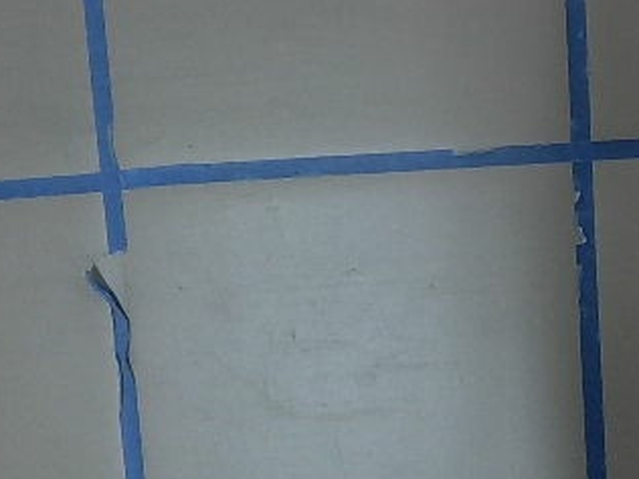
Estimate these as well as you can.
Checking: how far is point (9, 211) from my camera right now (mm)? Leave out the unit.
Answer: 517
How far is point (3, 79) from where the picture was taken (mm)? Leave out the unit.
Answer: 507
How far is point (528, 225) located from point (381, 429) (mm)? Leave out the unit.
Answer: 133
